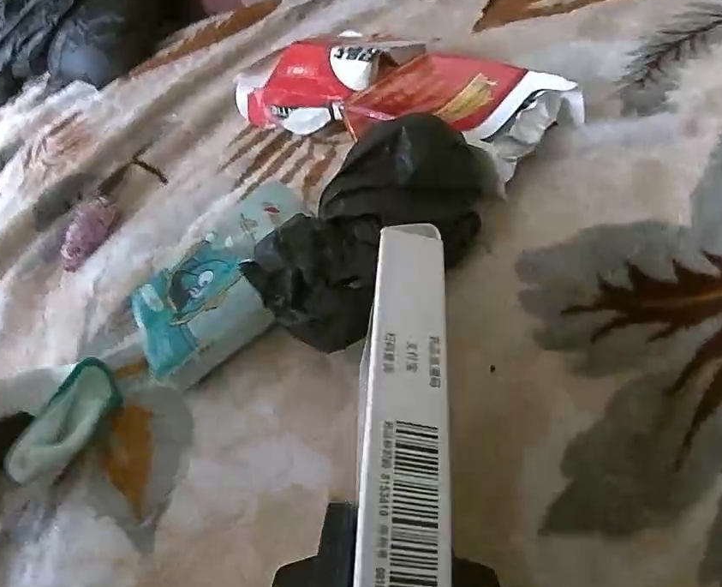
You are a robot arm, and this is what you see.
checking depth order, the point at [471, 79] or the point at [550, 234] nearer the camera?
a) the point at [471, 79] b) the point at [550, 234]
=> b
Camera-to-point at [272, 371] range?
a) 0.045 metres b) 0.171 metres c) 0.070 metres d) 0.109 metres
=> b
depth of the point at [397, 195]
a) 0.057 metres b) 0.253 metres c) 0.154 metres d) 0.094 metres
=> c
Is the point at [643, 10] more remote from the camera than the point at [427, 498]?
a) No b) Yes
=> b
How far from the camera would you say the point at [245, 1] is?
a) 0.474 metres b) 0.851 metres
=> a
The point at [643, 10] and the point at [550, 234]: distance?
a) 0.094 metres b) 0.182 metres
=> b
